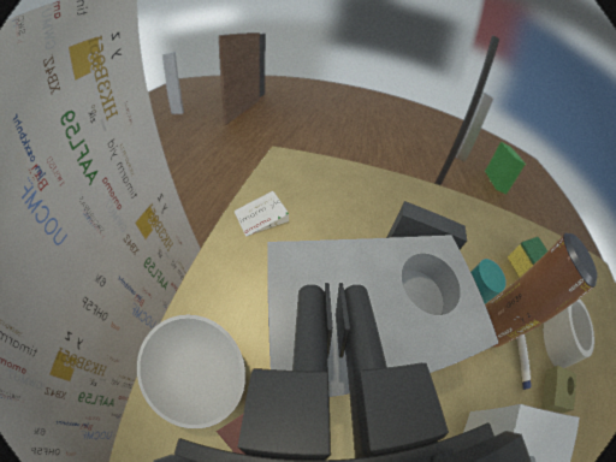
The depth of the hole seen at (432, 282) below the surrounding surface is 0.9 inches.
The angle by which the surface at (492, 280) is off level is 1°.
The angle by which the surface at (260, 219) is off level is 13°.
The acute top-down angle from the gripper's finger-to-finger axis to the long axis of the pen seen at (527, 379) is 82°.
